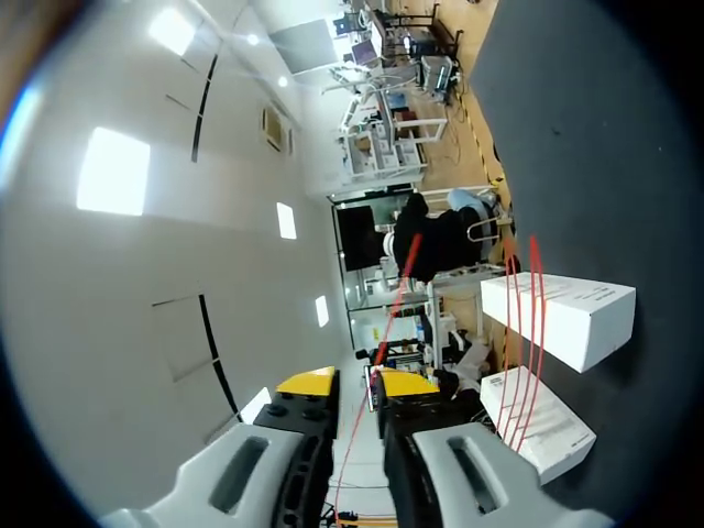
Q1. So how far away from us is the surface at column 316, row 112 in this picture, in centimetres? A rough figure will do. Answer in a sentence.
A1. In camera coordinates, the surface at column 316, row 112 has a depth of 438 cm.

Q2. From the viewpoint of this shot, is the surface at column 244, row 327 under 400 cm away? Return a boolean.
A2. true

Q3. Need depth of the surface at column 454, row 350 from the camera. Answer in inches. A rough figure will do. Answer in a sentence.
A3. The distance from the camera to the surface at column 454, row 350 is 115 in.

